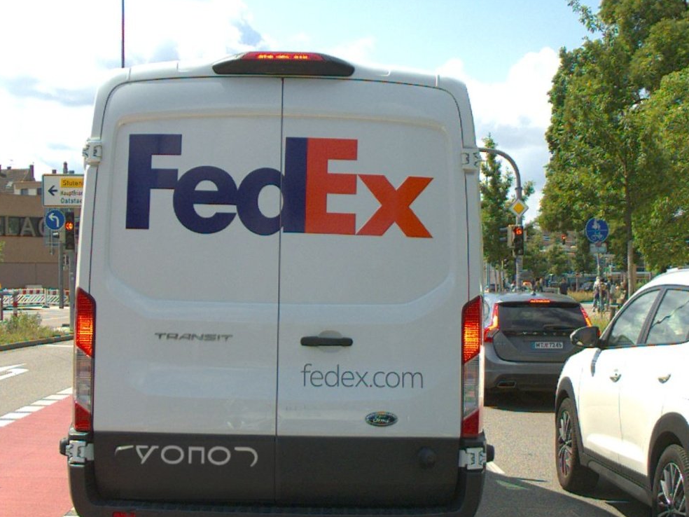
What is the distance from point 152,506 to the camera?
5.06 metres

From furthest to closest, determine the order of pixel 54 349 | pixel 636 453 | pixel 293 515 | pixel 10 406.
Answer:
pixel 54 349
pixel 10 406
pixel 636 453
pixel 293 515

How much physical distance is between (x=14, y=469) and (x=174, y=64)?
5055 millimetres

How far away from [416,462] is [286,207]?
1.25 m

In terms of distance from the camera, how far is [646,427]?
6887 mm

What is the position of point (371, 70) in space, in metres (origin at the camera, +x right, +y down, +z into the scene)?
(0.12, -0.83, 5.28)

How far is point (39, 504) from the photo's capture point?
785 centimetres

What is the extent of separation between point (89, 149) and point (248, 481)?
1.61 metres

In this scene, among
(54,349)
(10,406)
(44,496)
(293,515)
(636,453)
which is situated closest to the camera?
(293,515)

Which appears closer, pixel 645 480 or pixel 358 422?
pixel 358 422

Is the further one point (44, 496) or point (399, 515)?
point (44, 496)

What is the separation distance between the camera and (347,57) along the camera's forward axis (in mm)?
5250

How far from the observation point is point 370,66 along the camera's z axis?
531cm

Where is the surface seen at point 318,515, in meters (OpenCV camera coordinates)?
(-0.11, 1.09, 5.00)

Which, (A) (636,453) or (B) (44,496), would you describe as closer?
(A) (636,453)

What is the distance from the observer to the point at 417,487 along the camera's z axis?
508 centimetres

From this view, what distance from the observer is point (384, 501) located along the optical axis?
506 centimetres

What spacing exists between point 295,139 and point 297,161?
0.10 meters

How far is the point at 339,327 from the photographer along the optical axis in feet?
16.9

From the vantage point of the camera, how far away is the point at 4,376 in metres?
17.7

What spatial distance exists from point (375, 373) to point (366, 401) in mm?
126

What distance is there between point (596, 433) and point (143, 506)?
13.7ft

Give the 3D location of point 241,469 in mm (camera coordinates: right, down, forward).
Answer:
(-471, 919, 5155)
